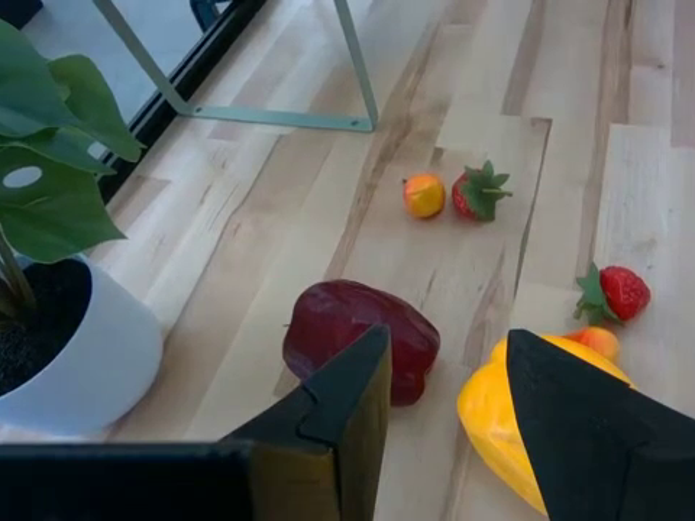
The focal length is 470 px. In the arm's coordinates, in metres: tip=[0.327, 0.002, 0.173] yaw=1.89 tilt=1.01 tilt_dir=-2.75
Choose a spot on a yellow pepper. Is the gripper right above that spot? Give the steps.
Yellow pepper: at (484, 400)
Where the gripper would land: (465, 496)
Offset right in the picture ≈ 0.012 m
Offset up in the picture ≈ 0.028 m
Picture right, in the arm's axes = (cos(yaw), sin(yaw)) = (cos(1.89), sin(1.89)) = (-0.314, 0.949)
Picture up, in the arm's axes = (-sin(yaw), cos(yaw)) = (-0.949, -0.314)
Move = offset right · picture right + offset up · picture up = 0.012 · (-0.314, 0.949) + 0.028 · (-0.949, -0.314) = (-0.030, 0.003) m
Target = tip + move = (0.327, 0.002) + (-0.030, 0.003) = (0.297, 0.005) m
Distance to move = √((-0.030)² + 0.003²) = 0.030 m
Lined up (within 0.02 m)? 0.030 ≥ 0.02, so no
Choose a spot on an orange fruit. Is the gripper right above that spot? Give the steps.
Orange fruit: at (423, 194)
Where the gripper would land: (465, 496)
Offset right in the picture ≈ -0.013 m
Offset up in the picture ≈ 0.186 m
Picture right, in the arm's axes = (cos(yaw), sin(yaw)) = (cos(1.89), sin(1.89)) = (-0.314, 0.949)
Picture up, in the arm's axes = (-sin(yaw), cos(yaw)) = (-0.949, -0.314)
Move = offset right · picture right + offset up · picture up = -0.013 · (-0.314, 0.949) + 0.186 · (-0.949, -0.314) = (-0.172, -0.071) m
Target = tip + move = (0.327, 0.002) + (-0.172, -0.071) = (0.155, -0.069) m
Distance to move = √((-0.172)² + (-0.071)²) = 0.186 m
Lined up (within 0.02 m)? 0.186 ≥ 0.02, so no
